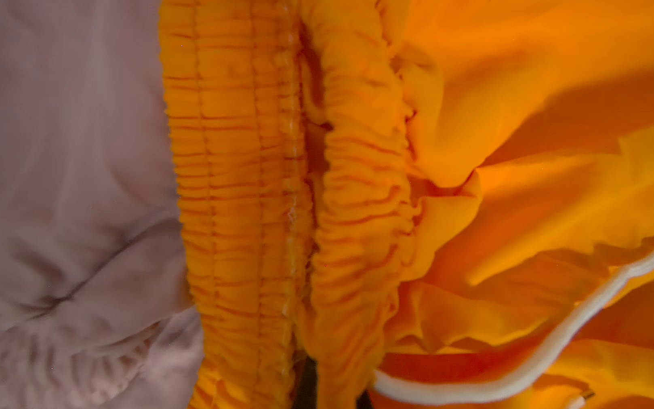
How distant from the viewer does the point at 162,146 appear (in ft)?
0.34

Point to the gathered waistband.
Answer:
(357, 199)

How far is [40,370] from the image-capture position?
106 millimetres

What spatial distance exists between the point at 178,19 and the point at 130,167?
5.2cm

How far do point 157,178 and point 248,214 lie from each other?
0.04 meters

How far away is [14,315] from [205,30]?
0.12 m

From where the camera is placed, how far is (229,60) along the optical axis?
3.26 inches

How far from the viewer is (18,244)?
0.10m

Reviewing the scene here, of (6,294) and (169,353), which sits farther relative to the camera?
(169,353)

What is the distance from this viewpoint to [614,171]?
10.9 cm

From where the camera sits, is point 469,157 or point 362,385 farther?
point 469,157

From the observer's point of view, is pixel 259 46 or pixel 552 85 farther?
pixel 552 85

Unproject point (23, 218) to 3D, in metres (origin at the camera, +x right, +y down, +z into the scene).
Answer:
(-0.115, 0.005, 0.103)

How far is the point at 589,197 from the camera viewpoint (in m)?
0.11

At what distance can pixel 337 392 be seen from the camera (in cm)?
6.9

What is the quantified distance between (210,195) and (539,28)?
0.14 metres

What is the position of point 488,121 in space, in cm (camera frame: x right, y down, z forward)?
(6.2, -3.0, 10.5)

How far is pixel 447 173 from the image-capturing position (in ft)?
0.34
